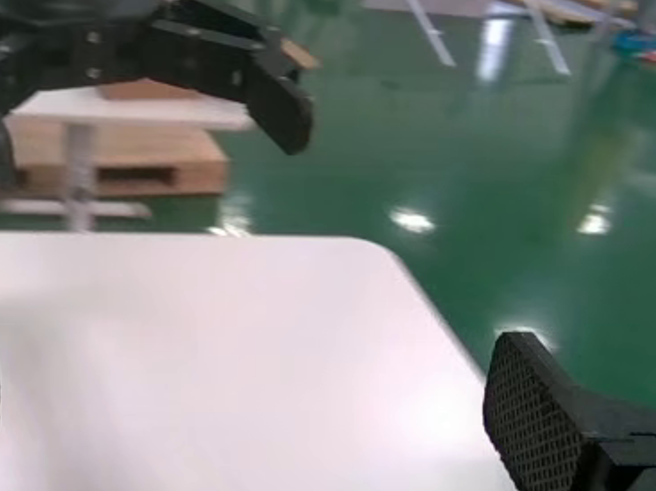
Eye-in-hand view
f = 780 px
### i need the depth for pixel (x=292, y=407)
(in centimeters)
about 66.8 cm

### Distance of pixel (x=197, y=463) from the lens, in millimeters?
about 598 mm

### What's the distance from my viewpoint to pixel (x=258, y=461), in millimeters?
about 606 mm

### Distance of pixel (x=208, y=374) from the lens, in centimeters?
about 69.3 cm

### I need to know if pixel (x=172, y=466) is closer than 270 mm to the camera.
no

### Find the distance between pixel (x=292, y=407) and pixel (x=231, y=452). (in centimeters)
about 7.8 cm

